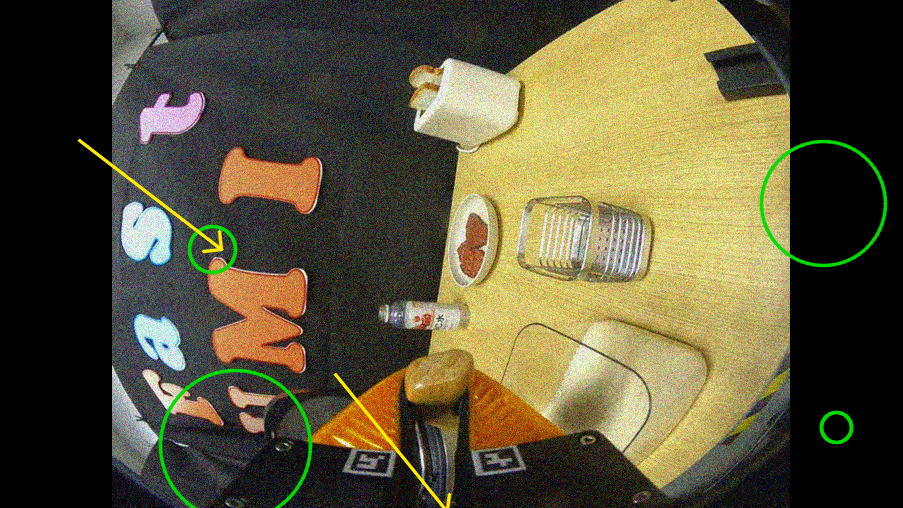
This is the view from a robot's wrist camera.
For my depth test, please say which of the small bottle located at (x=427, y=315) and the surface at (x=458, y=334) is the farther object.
The surface at (x=458, y=334)

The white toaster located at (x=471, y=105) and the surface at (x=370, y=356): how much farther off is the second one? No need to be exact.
41 cm

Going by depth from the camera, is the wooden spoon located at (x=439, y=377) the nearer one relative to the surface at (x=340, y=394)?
Yes

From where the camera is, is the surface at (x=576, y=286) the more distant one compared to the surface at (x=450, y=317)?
No

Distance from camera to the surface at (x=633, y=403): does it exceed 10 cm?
Yes

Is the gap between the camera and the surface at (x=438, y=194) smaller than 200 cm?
Yes

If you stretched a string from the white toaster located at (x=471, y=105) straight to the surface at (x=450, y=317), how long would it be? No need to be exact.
48 cm

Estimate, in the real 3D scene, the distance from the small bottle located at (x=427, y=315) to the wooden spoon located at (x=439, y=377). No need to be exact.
51 cm

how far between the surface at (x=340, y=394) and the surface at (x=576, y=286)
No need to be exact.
43 cm

